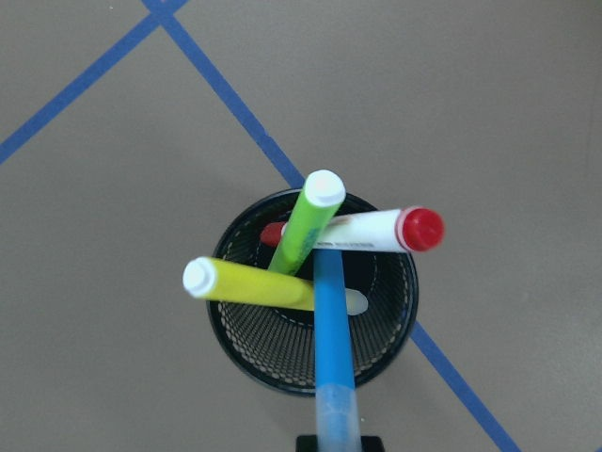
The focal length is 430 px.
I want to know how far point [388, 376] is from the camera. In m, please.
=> Somewhere near 0.278 metres.
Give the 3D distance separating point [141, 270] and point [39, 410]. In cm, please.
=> I'd say 11.9 centimetres.
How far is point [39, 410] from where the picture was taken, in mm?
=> Depth: 291 millimetres.
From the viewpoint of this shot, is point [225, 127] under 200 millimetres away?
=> no
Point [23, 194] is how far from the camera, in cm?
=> Looks like 28.7 centimetres.
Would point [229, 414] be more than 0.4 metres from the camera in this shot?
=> no
